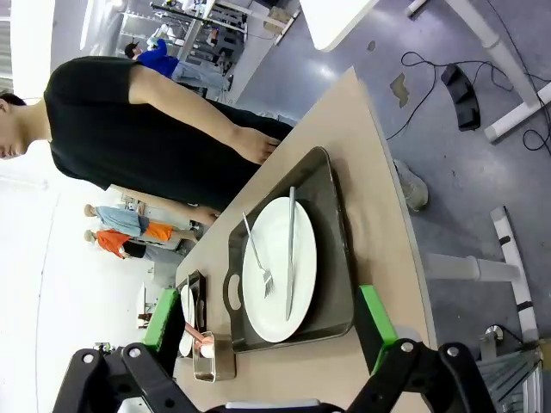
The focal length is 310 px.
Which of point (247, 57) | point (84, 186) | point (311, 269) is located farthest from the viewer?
point (84, 186)

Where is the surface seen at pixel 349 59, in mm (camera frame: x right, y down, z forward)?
(494, -1028, 1904)

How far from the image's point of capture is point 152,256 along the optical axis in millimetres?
4707

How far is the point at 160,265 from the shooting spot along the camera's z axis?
4.762m

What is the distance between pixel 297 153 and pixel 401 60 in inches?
51.46

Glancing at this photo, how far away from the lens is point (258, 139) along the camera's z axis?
28.30 inches

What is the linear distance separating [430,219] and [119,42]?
19.328 ft

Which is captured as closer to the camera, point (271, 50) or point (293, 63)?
point (293, 63)

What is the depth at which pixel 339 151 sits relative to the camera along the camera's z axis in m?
0.478

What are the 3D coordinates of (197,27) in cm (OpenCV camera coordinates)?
(-113.2, -265.0, 383.9)

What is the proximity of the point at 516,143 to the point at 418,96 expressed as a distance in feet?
1.933

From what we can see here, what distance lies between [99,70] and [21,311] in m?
4.563

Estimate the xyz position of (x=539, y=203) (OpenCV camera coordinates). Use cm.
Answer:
(90.6, -2.7, 79.7)

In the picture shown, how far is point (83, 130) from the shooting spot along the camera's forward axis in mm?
653

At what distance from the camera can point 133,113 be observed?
689 mm

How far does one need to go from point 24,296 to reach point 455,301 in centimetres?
499.3

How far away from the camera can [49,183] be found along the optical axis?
3979 millimetres

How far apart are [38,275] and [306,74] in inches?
174.60

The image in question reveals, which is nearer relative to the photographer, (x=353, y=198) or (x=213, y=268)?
(x=353, y=198)

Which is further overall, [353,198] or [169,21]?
[169,21]

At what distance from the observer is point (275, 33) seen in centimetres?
298.8

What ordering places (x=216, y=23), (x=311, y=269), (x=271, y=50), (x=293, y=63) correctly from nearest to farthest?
(x=311, y=269)
(x=293, y=63)
(x=271, y=50)
(x=216, y=23)

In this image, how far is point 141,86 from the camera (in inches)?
24.56
